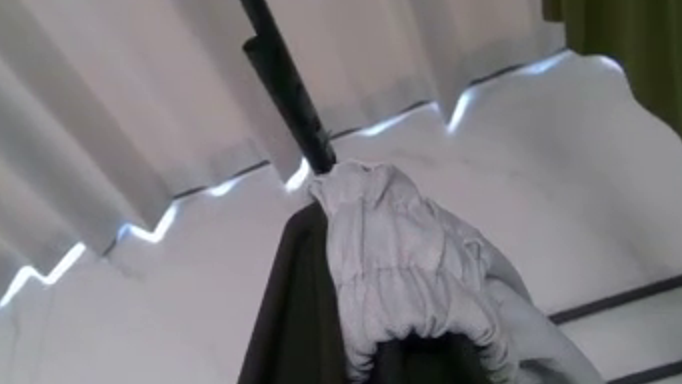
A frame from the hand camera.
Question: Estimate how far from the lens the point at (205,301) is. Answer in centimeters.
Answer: 145.1

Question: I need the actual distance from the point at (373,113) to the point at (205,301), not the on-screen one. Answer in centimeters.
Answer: 60.8

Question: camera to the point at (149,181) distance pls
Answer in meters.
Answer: 1.638

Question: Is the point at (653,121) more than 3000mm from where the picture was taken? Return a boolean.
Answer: false

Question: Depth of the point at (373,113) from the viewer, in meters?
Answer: 1.617

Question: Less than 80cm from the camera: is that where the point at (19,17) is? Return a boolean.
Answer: false

